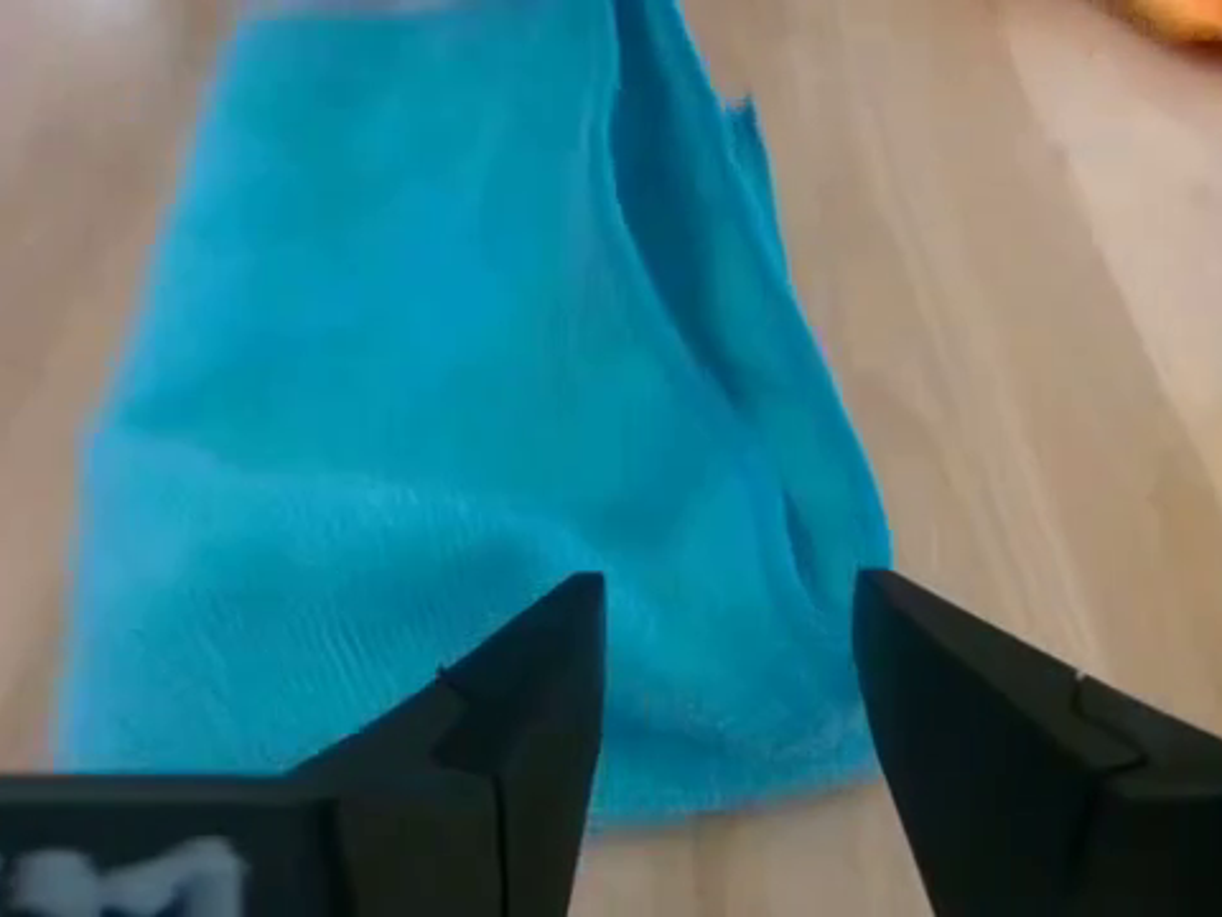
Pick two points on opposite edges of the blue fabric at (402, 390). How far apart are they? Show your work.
Actual size ≈ 16.4 cm
Edge pixels: (125, 362), (854, 436)
Size in pixels = sqrt((854 - 125)^2 + (436 - 362)^2) = 733 px
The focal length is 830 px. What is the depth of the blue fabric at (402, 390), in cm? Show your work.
Depth = focal length * actual size / size in pixels = 830 * 16.4 / 733 = 18.6 cm
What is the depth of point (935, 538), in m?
0.189
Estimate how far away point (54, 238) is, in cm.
19.5
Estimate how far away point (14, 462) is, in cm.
16.2
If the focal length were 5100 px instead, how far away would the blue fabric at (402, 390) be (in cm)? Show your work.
Depth = focal length * actual size / size in pixels = 5100 * 16.4 / 733 = 114.1 cm
